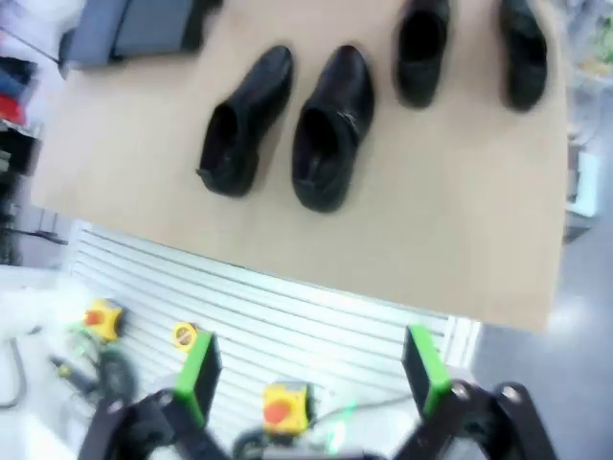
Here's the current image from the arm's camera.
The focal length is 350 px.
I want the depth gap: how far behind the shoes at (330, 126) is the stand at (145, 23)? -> Around 0.142 m
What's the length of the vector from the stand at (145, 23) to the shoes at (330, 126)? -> Around 0.499 m
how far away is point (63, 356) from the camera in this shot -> Around 0.733 m
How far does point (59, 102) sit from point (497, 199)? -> Around 1.059 m
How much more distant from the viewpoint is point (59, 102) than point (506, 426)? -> Around 0.671 m
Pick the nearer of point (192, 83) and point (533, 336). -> Point (192, 83)
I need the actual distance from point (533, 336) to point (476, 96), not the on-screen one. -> Around 1.166 m
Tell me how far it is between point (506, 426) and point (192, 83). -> Around 0.691 m
